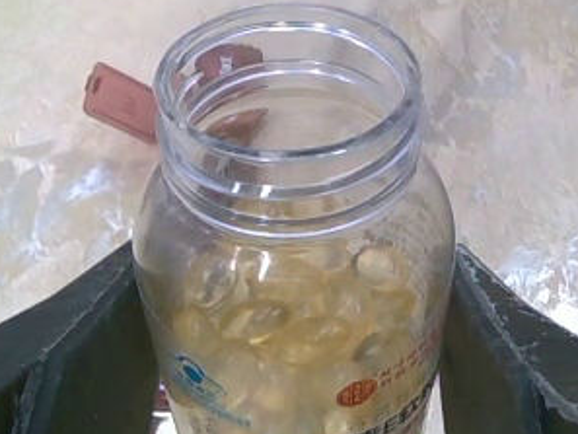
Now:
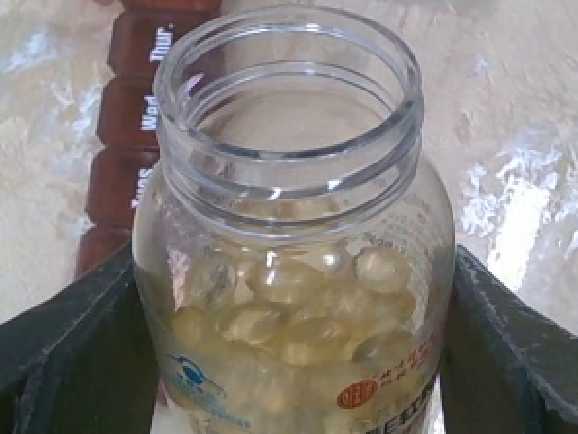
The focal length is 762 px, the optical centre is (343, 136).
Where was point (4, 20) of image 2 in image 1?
[67, 157]
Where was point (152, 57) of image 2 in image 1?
hidden
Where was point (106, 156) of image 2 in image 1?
hidden
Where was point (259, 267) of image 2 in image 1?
moved
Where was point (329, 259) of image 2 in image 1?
moved
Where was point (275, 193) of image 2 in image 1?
moved
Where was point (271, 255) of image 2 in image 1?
moved
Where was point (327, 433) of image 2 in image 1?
moved
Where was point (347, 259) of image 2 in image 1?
moved
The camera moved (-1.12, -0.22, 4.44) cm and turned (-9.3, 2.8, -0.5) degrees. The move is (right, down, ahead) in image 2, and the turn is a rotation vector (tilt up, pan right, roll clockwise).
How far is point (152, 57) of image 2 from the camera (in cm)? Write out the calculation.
Match in image 1: hidden, so can't triangulate
Depth by eye ≈ 28.2 cm
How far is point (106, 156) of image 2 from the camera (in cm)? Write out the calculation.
Match in image 1: hidden, so can't triangulate
Depth by eye ≈ 26.5 cm
